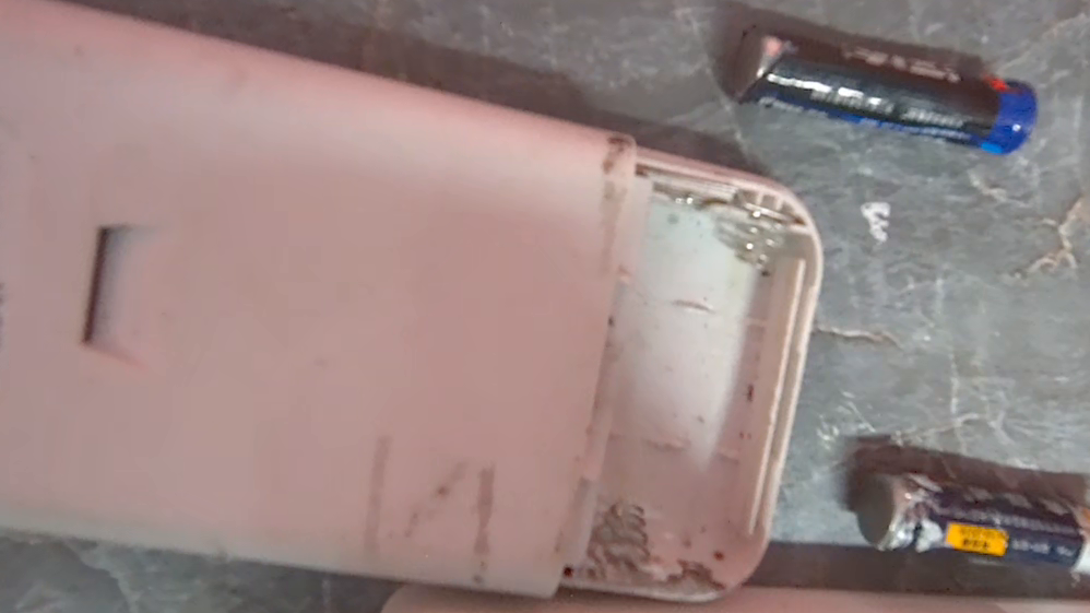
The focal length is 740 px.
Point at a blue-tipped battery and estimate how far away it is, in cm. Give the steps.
Position in the image: (854, 82)
Endpoints: (737, 60), (1035, 121)
Apparent span = sqrt((1035 - 737)^2 + (121 - 60)^2) = 304 px
Actual span ≈ 4.3 cm
Depth = focal length * actual span / apparent span = 740 * 4.3 / 304 = 10.5 cm
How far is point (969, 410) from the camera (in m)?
0.116
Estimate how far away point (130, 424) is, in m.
0.079
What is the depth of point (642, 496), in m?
0.100
